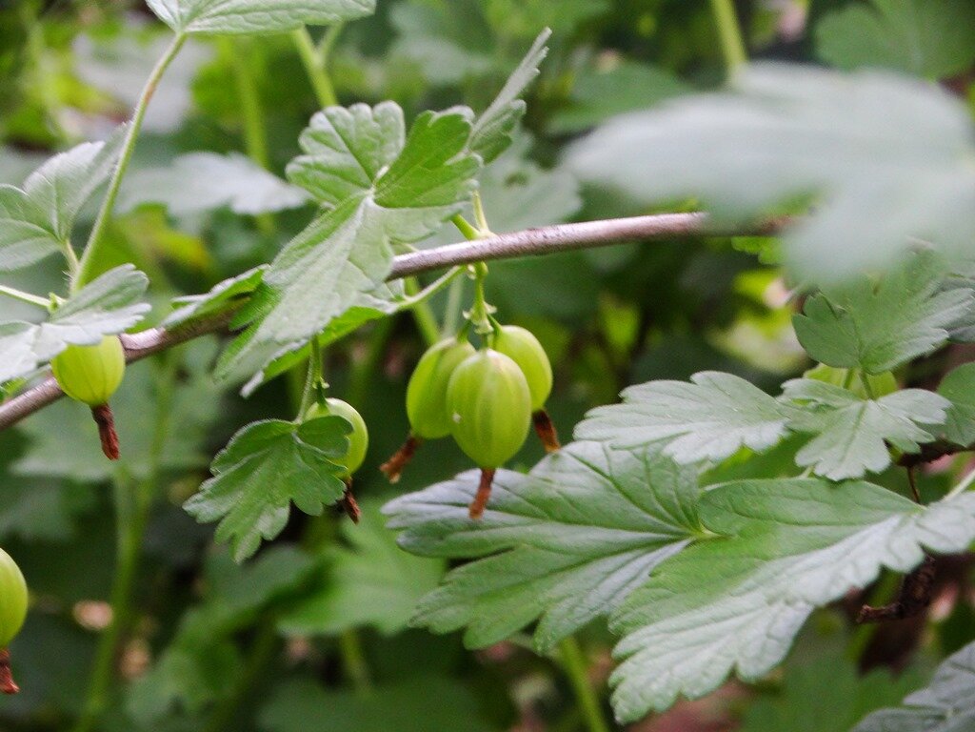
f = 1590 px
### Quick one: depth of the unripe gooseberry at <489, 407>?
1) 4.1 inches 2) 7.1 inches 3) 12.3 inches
2)

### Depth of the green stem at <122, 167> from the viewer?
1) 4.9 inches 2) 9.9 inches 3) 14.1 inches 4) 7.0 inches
4)

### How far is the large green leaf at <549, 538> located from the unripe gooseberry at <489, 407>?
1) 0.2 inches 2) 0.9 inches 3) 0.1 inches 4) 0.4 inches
2)

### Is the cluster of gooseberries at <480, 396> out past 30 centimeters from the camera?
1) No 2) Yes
1)

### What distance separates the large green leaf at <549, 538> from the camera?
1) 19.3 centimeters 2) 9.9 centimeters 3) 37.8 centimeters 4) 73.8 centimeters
1)

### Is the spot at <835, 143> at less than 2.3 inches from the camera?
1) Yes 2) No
2)

